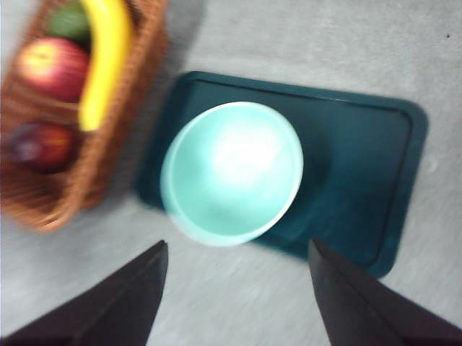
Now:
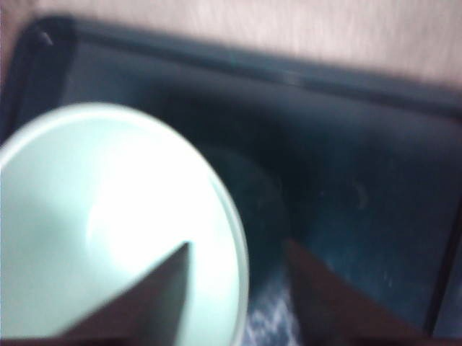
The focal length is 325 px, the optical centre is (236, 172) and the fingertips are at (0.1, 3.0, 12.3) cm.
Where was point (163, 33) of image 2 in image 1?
[254, 80]
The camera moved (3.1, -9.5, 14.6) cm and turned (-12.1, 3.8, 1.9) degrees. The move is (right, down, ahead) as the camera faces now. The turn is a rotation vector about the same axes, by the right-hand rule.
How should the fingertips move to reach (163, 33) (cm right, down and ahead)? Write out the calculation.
In image 1: (254, 80)
Lens distortion: small
With the camera's turn undone = (254, 80) rotated by (12.1, -3.8, -1.9) degrees = (228, 0)
Parallax in x = 228 − 163 = 65 px
Pixels from centre = 228 − 236 = -8 px
Depth = (focal length × move right − pixels from centre × move ahead) ÷ parallax = (325 × 3.1 − (-8) × 14.6) ÷ 65 = (1007.5 − (-116.8)) ÷ 65 = 1124.3 ÷ 65 = 17.3 cm
Right of the camera = (x − centre x) × depth ÷ focal length = (163 − 236) × 17.3 ÷ 325 = -3.9 cm
Down from the camera = (y − centre y) × depth ÷ focal length = (33 − 172) × 17.3 ÷ 325 = -7.4 cm
From the fingertips = (right, down, depth) − fingertips = (-3.9, -7.4, 17.3) − (0.1, 3.0, 12.3) = (-4.0, -10.4, 5.0) cm
Between the fingers? no
